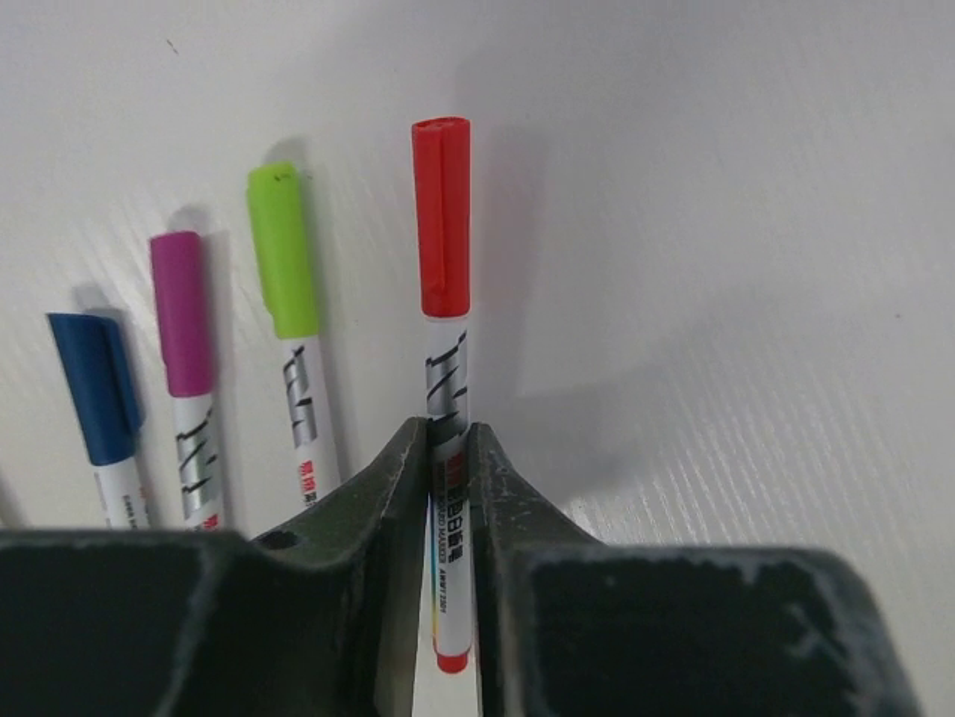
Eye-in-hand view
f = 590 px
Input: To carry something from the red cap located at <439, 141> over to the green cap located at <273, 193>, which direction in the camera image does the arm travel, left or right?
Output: Left.
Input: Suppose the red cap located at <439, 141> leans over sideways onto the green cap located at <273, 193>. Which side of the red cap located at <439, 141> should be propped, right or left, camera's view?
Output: Left.
